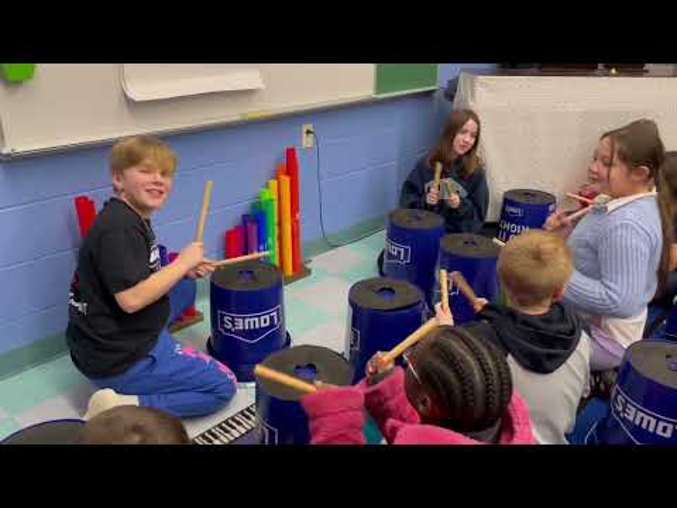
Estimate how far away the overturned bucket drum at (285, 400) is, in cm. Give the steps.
Opposite edges: (303, 344), (303, 444)
Physical span ≈ 22.8 cm
Span in pixels = 444 - 344 = 100 px
Focal length ≈ 590 px
Distance = focal length * physical span / span in pixels = 590 * 22.8 / 100 = 134.5 cm
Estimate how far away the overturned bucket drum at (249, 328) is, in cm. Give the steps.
Opposite edges: (248, 260), (248, 382)
Physical span ≈ 37.6 cm
Span in pixels = 382 - 260 = 122 px
Distance = focal length * physical span / span in pixels = 590 * 37.6 / 122 = 181.8 cm
